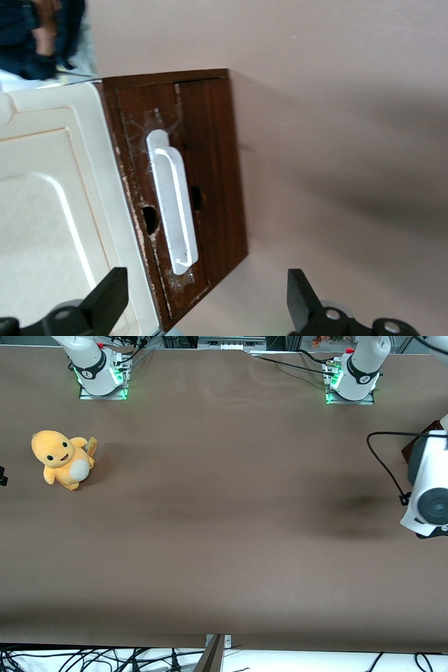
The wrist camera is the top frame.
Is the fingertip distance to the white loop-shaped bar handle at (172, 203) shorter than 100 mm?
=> No.
